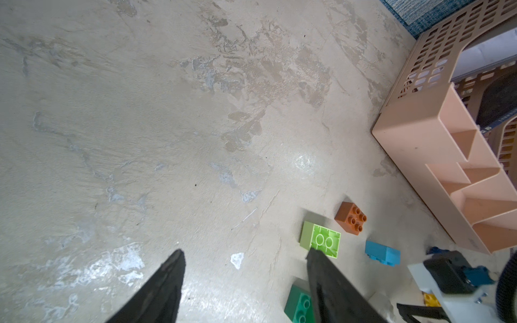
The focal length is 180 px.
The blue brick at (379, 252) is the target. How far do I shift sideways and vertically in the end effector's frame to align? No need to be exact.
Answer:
right: 19 cm; down: 15 cm
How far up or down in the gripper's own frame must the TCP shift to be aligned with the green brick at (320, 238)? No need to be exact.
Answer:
down: 10 cm
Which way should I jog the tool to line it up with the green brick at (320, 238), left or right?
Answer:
right
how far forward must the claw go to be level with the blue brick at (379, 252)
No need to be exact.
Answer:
11 cm
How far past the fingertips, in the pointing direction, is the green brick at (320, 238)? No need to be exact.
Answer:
10 cm
